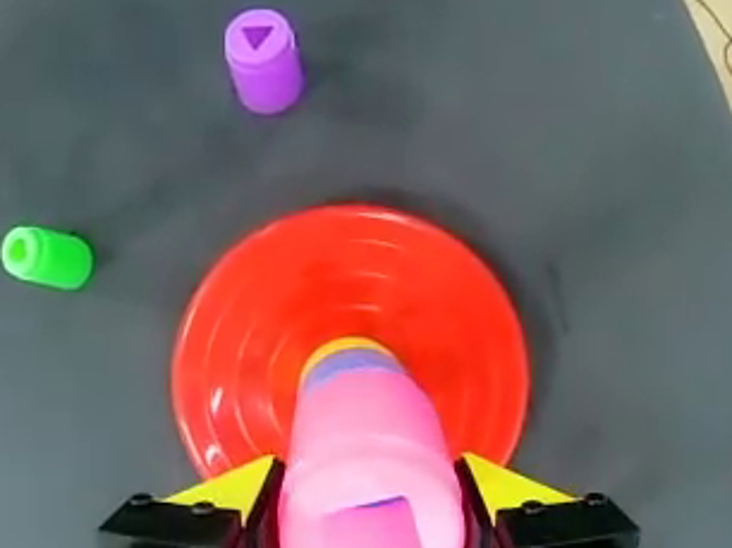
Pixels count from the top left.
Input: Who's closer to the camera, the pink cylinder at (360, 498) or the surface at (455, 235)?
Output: The pink cylinder at (360, 498) is in front.
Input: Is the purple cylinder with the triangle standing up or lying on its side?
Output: Standing upright.
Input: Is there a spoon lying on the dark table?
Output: No, there is no spoon on the table.
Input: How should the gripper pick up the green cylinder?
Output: Grip it gently across its round sides.
